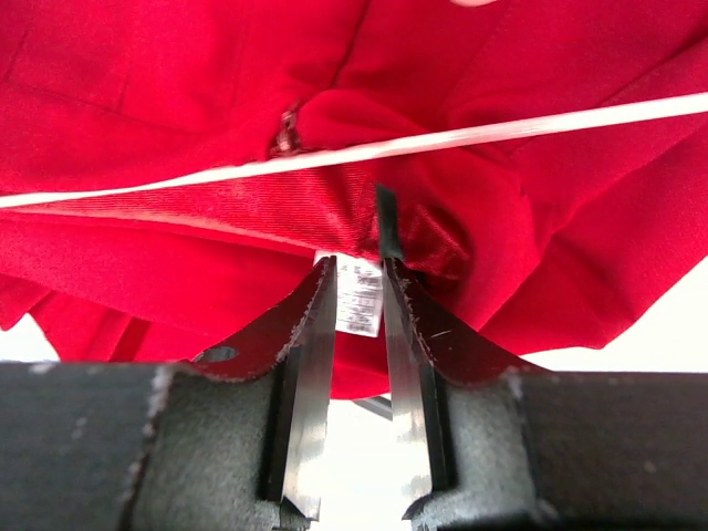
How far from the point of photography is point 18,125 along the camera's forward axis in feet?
0.554

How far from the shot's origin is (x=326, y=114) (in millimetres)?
149

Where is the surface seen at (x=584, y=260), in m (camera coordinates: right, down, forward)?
(0.090, -0.004, 0.172)

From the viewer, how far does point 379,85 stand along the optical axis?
0.160m

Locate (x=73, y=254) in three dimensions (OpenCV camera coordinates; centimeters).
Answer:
(-12.3, -0.6, 18.4)

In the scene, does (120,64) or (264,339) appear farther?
(120,64)

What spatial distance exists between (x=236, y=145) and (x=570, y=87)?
0.392 feet

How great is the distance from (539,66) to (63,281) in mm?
209

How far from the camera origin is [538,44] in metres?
0.147

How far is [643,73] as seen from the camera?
0.146m

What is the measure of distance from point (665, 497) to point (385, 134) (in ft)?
0.437

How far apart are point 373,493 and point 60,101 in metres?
0.217

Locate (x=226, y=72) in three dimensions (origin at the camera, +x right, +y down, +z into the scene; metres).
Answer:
(-0.051, -0.076, 0.166)

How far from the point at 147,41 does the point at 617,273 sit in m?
0.202

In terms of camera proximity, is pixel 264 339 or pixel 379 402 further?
pixel 379 402

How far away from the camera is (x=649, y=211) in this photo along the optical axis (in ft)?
0.522

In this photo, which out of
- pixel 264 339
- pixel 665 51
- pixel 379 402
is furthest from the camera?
pixel 379 402

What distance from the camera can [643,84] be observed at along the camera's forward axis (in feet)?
0.472

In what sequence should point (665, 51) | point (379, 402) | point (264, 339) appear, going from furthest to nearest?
1. point (379, 402)
2. point (665, 51)
3. point (264, 339)

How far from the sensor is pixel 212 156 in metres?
0.158

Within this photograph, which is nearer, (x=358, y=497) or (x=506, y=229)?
(x=506, y=229)

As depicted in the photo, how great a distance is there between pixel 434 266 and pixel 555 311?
57 mm

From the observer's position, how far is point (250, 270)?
0.174 m
